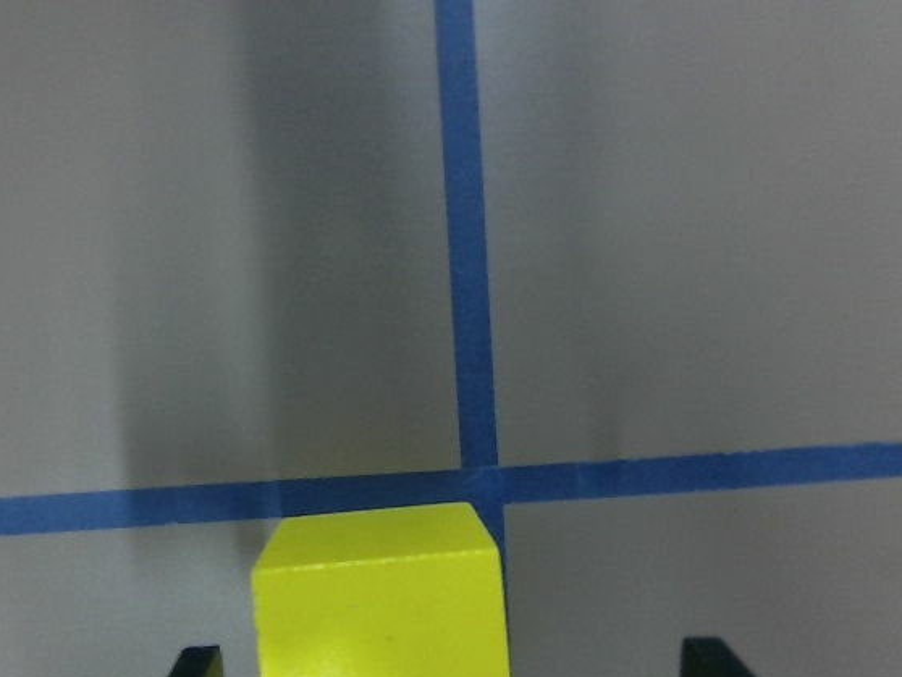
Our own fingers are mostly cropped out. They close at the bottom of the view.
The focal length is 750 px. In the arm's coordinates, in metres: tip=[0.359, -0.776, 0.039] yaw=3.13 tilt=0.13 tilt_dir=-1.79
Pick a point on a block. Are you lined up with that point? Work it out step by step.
Block: pixel (382, 621)
Spot straight below the gripper: (447, 659)
Offset right in the image ≈ -0.013 m
Offset up in the image ≈ 0.013 m
Image right, in the arm's axes = (cos(yaw), sin(yaw)) = (cos(3.13), sin(3.13)) = (-1.000, 0.012)
Image up, in the arm's axes = (-sin(yaw), cos(yaw)) = (-0.012, -1.000)
Move = offset right × image right + offset up × image up = -0.013 × (-1.000, 0.012) + 0.013 × (-0.012, -1.000) = (0.013, -0.013) m
New position = tip + move = (0.359, -0.776) + (0.013, -0.013) = (0.372, -0.789) m
Length of the move = √(0.013² + (-0.013)²) = 0.018 m
Lined up (within 0.02 m)? 0.018 < 0.02, so yes
